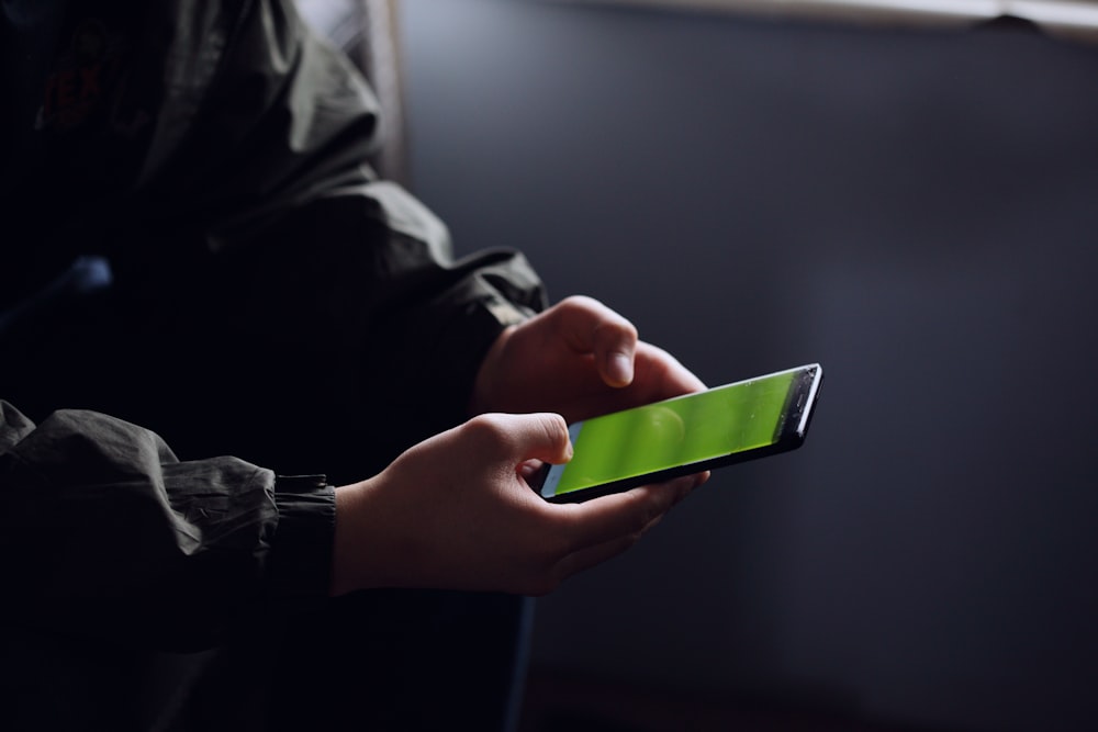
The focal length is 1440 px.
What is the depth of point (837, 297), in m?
1.08
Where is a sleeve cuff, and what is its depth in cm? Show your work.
Pixel: (302, 539)
Endpoints: (295, 603), (307, 475)
Size in the image = √((307 - 295)² + (603 - 475)²) = 129 px
Actual size ≈ 5.8 cm
Distance from the camera = focal length × actual size / size in the image = 1440 × 5.8 / 129 = 64.7 cm
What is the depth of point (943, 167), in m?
1.02
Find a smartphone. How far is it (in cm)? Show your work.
Pixel: (685, 436)
Endpoints: (531, 482), (817, 394)
Size in the image = √((817 - 531)² + (482 - 394)²) = 299 px
Actual size ≈ 14.9 cm
Distance from the camera = focal length × actual size / size in the image = 1440 × 14.9 / 299 = 71.8 cm
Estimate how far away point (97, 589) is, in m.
0.62
